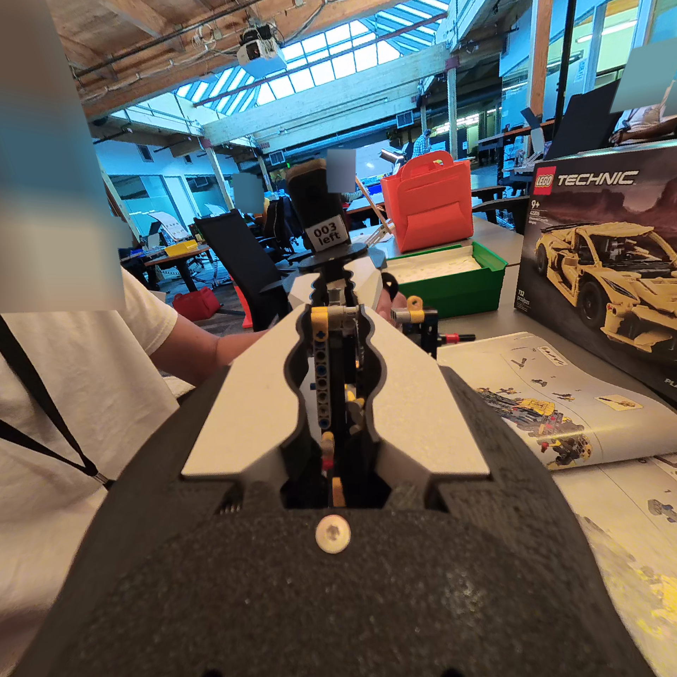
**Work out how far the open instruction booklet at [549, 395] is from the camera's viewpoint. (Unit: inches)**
Somewhere near 14.0 in.

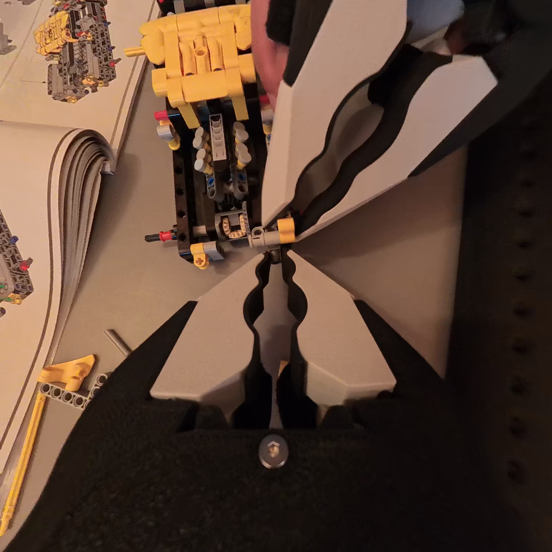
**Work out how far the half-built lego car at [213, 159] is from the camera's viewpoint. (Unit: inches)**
Somewhere near 5.6 in.

